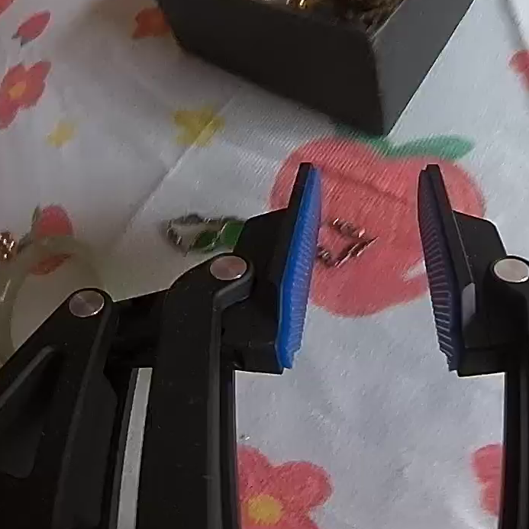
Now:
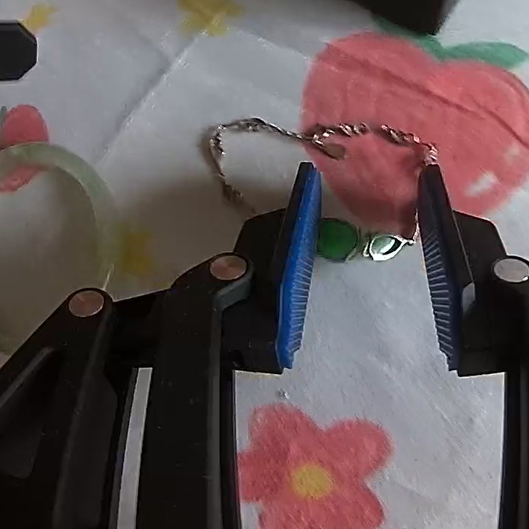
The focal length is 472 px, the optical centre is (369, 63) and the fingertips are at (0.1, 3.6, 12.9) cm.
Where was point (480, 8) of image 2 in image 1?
[431, 105]
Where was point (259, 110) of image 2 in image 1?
[235, 209]
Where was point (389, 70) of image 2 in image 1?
[342, 171]
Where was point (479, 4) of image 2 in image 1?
[431, 101]
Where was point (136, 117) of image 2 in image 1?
[140, 217]
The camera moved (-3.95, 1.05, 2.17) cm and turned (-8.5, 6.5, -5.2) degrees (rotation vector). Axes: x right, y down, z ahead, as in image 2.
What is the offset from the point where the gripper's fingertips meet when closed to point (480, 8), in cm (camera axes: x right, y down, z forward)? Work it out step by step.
Match in image 1: (431, 105)
Lens distortion: small
With the camera's turn undone = (431, 105) rotated by (8.5, -6.5, 5.2) degrees = (376, 38)
Parallax in x = 376 - 480 = -104 px
Pixels from centre = 376 - 369 = 7 px
Depth = (focal length · move right - pixels from centre · move ahead) / parallax = (472 · (-3.95) - 7 · 2.17) / (-104) = (-1864.4 - 15.19) / (-104) = -1879.59 / (-104) = 18.1 cm
Right of the camera = (x - centre x) · depth / focal length = (480 - 369) · 18.1 / 472 = 4.3 cm
Down from the camera = (y - centre y) · depth / focal length = (8 - 63) · 18.1 / 472 = -2.1 cm
Offset = (right, down, depth) - fingertips = (4.3, -2.1, 18.1) - (0.1, 3.6, 12.9) = (4.2, -5.7, 5.2) cm
Would closing now pinch that exact spot? no
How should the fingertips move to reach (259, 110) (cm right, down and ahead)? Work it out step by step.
Match in image 1: (235, 209)
Lens distortion: too large to triangulate
Depth by eye ≈ 14.6 cm
Right of the camera = (x - centre x) · depth / focal length = (259 - 369) · 14.6 / 472 = -3.4 cm
Down from the camera = (y - centre y) · depth / focal length = (110 - 63) · 14.6 / 472 = 1.5 cm
Offset = (right, down, depth) - fingertips = (-3.4, 1.5, 14.6) - (0.1, 3.6, 12.9) = (-3.5, -2.1, 1.7) cm
Would closing now pinch that exact spot? no
